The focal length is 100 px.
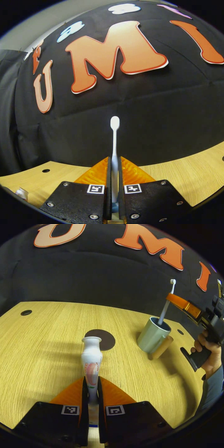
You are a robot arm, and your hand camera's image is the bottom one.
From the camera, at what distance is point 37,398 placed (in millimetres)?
114

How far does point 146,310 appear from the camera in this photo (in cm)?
62.3

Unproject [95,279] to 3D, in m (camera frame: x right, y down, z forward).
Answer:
(-0.066, -0.325, 0.428)

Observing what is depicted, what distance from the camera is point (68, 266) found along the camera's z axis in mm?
340

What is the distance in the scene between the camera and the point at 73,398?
3.20 inches

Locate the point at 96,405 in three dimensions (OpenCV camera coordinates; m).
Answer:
(-0.013, 0.096, 0.092)

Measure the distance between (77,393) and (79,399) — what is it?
0.047 ft

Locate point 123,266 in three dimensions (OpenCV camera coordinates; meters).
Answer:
(0.083, -0.395, 0.391)

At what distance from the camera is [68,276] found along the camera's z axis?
0.383 m

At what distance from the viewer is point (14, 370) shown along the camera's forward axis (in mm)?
135

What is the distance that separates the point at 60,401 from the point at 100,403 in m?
0.042

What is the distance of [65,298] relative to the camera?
0.471 m

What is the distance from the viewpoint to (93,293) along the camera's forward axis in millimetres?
488

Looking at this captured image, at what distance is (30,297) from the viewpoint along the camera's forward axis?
404mm

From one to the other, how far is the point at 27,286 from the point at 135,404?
2.286 feet

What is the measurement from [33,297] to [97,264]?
42.4 cm
